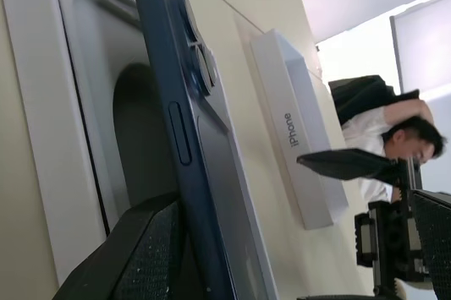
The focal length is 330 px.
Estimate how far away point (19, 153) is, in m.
0.093
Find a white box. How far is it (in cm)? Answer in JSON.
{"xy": [296, 112], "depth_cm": 33.7}
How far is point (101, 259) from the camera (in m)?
0.062
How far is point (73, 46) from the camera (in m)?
0.103
